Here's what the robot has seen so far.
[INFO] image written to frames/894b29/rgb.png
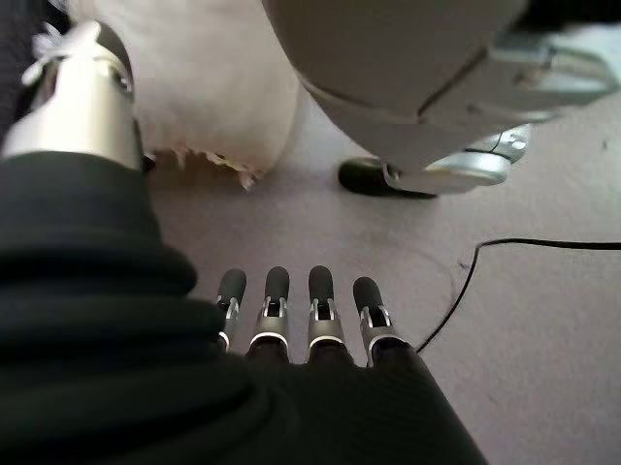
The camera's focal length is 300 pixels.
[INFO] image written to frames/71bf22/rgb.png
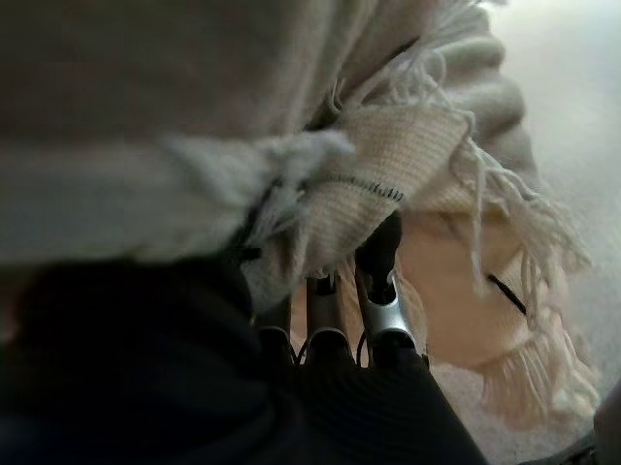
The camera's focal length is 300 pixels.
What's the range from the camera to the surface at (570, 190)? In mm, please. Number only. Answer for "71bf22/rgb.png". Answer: 385
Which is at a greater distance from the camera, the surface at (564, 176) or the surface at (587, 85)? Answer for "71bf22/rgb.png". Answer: surface at (587, 85)
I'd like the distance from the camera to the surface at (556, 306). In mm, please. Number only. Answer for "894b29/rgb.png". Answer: 562
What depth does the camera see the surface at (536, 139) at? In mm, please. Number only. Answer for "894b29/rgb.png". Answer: 517
